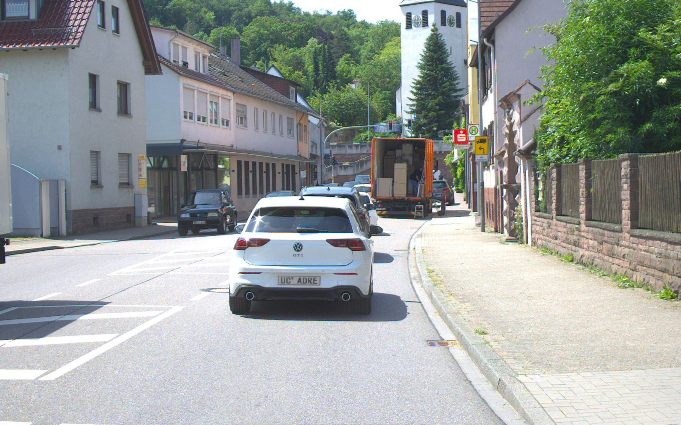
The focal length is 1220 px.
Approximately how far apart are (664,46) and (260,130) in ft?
172

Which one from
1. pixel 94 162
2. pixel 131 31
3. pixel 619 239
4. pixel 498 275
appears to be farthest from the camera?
pixel 131 31

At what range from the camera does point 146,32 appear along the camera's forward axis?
51295 mm

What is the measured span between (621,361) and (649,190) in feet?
24.8

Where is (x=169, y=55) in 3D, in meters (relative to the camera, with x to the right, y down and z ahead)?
(-7.28, -6.56, 52.47)

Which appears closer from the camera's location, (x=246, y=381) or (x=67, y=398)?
(x=67, y=398)

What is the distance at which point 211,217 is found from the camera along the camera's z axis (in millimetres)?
44364

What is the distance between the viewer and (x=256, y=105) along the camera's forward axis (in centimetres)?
7157

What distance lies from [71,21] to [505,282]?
29.3 meters

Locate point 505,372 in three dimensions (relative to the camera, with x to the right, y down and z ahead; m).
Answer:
(1.33, 1.30, 9.65)

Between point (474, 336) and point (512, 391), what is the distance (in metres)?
3.11

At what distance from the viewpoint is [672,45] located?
2052cm

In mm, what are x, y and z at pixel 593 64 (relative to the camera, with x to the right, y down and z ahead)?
(4503, -2513, 21434)

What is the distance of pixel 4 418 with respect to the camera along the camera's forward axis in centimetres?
800

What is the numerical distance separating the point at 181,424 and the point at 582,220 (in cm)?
1521

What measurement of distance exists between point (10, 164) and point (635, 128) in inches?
417

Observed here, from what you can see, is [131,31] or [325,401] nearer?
[325,401]

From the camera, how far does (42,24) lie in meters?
44.2

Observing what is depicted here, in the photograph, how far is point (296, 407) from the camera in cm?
849

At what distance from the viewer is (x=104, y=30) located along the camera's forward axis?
46388mm

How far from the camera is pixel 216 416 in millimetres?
8284

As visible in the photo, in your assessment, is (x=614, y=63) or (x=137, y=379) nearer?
(x=137, y=379)

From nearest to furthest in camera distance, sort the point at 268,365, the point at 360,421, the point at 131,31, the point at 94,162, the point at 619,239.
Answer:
1. the point at 360,421
2. the point at 268,365
3. the point at 619,239
4. the point at 94,162
5. the point at 131,31
